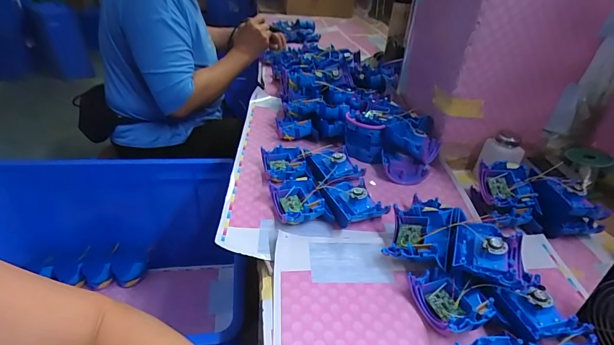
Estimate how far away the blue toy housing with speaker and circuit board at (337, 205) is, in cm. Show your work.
Edge pixels: (273, 204), (389, 206)
Physical span ≈ 18.3 cm
Span in the image = √((389 - 273)² + (206 - 204)²) = 116 px
Focal length ≈ 360 px
Depth = focal length · physical span / span in the image = 360 · 18.3 / 116 = 56.8 cm
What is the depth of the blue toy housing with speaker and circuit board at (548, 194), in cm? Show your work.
Edge pixels: (471, 187), (610, 213)
Physical span ≈ 22.2 cm
Span in the image = √((610 - 471)² + (213 - 187)²) = 141 px
Depth = focal length · physical span / span in the image = 360 · 22.2 / 141 = 56.7 cm
